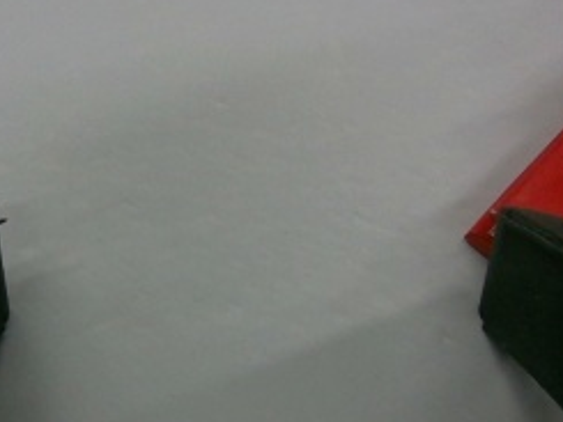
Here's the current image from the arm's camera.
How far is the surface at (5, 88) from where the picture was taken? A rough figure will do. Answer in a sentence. Relative to the camera, the surface at (5, 88) sits at a depth of 114 mm.
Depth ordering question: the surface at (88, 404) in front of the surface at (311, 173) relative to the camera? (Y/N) Y
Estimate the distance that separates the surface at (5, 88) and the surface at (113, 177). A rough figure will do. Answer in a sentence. Taking depth into account, the surface at (5, 88) and the surface at (113, 177) are 39 mm apart.
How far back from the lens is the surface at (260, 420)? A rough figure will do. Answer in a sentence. The surface at (260, 420) has a depth from the camera of 89 mm.
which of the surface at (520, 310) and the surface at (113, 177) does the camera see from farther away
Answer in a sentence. Given the surface at (520, 310) and the surface at (113, 177), the farther one from the lens is the surface at (113, 177).
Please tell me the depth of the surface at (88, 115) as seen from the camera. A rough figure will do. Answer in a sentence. The estimated depth of the surface at (88, 115) from the camera is 113 mm.
